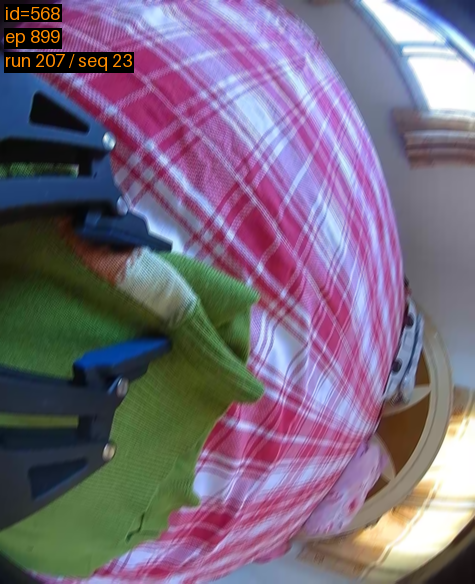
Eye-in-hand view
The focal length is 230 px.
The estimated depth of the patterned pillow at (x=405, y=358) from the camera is 91.0 centimeters.
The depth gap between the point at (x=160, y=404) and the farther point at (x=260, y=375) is 7.3 centimeters.
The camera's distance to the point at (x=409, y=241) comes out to 129.2 centimeters.
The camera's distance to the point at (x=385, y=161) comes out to 97.6 centimeters.
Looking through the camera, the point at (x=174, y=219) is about 13.7 centimeters away.
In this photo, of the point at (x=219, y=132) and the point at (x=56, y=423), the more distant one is the point at (x=219, y=132).
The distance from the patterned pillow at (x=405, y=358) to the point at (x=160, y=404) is 134.5 centimeters.
